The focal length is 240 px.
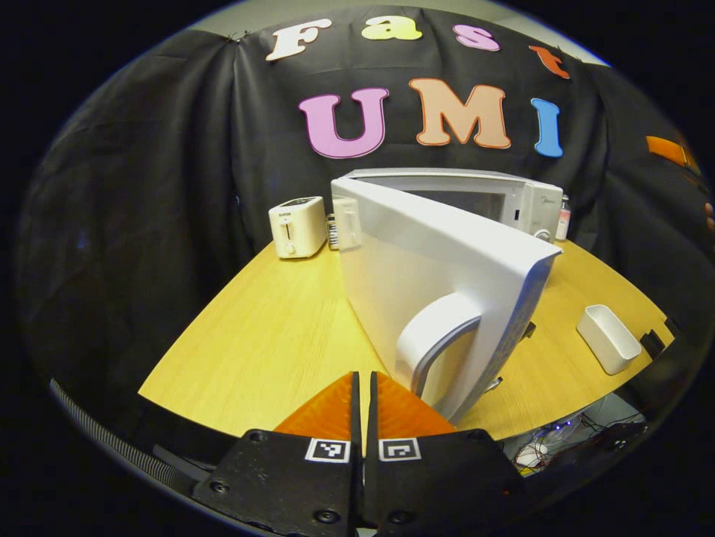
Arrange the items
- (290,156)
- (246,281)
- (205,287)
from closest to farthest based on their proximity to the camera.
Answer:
1. (246,281)
2. (205,287)
3. (290,156)

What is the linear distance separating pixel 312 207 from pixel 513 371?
0.595m

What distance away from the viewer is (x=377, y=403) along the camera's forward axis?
0.100 meters

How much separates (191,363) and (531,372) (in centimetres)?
50.9

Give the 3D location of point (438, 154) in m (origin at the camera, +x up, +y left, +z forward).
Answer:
(0.424, -0.258, 0.661)

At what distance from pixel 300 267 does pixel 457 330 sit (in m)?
0.520

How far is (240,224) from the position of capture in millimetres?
819

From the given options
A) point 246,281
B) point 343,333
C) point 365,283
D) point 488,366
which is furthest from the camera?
point 246,281

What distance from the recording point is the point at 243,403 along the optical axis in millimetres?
232

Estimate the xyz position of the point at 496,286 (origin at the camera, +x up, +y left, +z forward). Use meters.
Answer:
(-0.009, -0.063, 0.095)

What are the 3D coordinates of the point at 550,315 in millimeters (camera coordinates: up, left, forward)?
(-96, -354, 323)

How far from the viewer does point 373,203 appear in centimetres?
21.2

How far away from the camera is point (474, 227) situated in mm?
116

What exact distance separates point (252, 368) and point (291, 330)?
0.336 ft

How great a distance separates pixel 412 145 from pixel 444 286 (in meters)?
0.713

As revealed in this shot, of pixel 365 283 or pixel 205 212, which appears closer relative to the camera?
pixel 365 283

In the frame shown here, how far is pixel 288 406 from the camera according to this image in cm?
23.4

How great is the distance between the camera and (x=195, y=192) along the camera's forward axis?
0.572 metres

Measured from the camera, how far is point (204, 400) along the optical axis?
0.225m

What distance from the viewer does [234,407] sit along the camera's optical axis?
22.4 cm

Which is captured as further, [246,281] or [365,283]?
[246,281]

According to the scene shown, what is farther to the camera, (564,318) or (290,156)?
(290,156)

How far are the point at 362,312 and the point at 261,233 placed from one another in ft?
2.219
